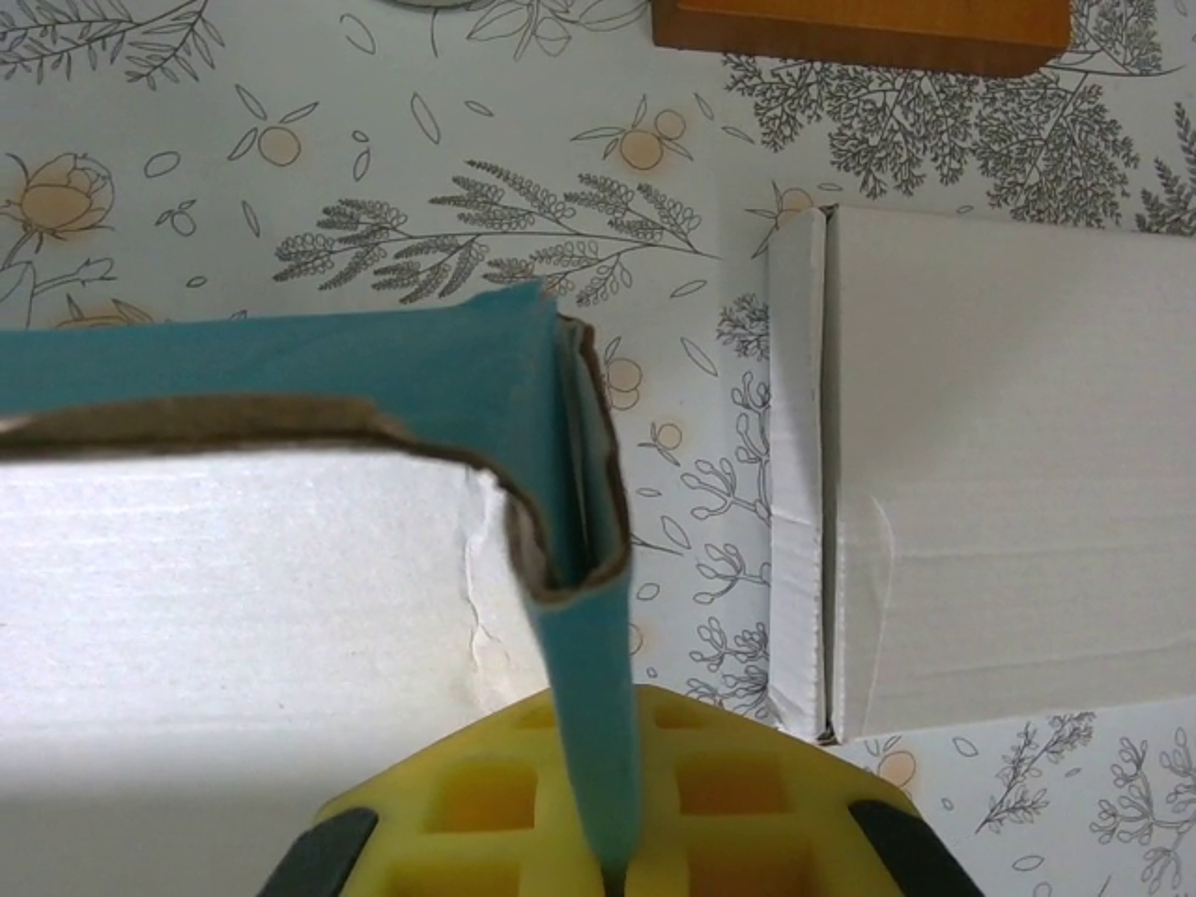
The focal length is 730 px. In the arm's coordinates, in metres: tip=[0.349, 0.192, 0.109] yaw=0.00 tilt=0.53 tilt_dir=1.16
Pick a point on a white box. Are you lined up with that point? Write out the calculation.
White box: at (1008, 469)
Where the gripper would land: (523, 604)
Gap right in the picture ≈ 0.121 m
Gap up in the picture ≈ 0.032 m
Picture right, in the arm's axes = (cos(yaw), sin(yaw)) = (cos(0.00), sin(0.00)) = (1.000, 0.000)
Picture up, in the arm's axes = (-sin(yaw), cos(yaw)) = (0.000, 1.000)
Move = gap right × picture right + gap up × picture up = 0.121 × (1.000, 0.000) + 0.032 × (0.000, 1.000) = (0.121, 0.032) m
Goal = tip + move = (0.349, 0.192) + (0.121, 0.032) = (0.470, 0.224) m
Distance to move = √(0.121² + 0.032²) = 0.125 m
Lined up (within 0.02 m)? 0.125 ≥ 0.02, so no
